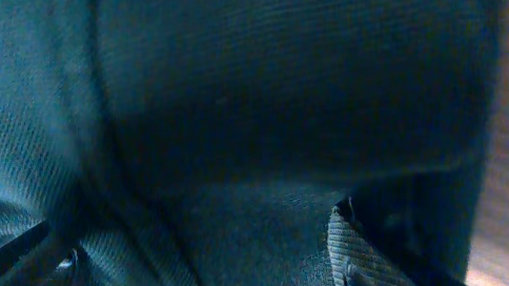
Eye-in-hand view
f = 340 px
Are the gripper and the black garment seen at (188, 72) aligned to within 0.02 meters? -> no
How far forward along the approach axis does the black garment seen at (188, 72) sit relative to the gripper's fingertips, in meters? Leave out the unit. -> 0.015
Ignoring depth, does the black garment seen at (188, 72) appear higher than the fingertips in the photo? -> yes
